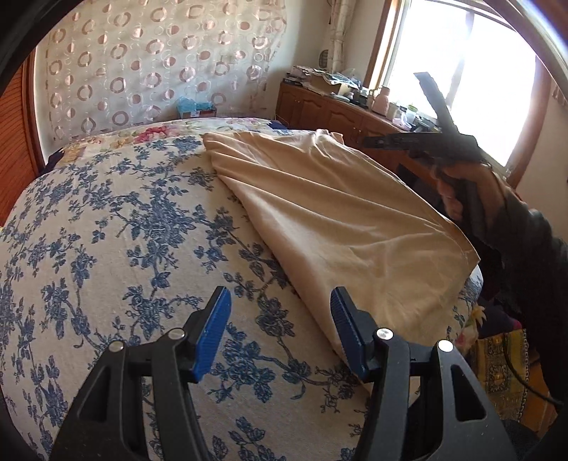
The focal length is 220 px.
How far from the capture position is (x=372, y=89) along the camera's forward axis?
1.478 meters

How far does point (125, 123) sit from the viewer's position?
4.362ft

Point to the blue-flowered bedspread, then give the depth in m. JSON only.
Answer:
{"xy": [117, 231], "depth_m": 0.169}

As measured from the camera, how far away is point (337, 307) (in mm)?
102

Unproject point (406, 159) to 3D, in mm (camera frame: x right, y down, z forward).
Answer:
(734, -452, 1088)

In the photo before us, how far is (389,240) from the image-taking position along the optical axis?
0.661 ft

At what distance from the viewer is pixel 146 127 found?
997 millimetres

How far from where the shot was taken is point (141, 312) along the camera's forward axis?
0.410ft

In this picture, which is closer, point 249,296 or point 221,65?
point 249,296

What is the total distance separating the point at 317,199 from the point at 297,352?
0.157 meters

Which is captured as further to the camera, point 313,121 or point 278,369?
point 313,121

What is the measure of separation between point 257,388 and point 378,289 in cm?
11.5

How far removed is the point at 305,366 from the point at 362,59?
86.06 inches

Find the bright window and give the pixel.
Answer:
(469, 67)

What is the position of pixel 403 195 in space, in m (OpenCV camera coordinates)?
(0.154, -0.051, 0.244)

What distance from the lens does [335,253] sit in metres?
0.180

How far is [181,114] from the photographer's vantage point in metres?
1.462

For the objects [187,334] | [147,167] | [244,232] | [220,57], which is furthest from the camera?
[220,57]

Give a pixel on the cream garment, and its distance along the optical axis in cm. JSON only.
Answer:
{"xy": [341, 220], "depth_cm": 21.6}

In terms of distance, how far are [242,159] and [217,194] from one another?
0.182 feet
